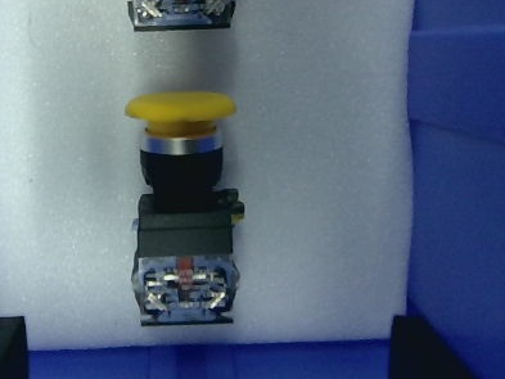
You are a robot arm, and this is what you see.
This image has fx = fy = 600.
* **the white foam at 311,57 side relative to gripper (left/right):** Right.
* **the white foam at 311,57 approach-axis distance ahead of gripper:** 7.3 centimeters.
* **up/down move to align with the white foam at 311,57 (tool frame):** Up by 7.1 centimeters.
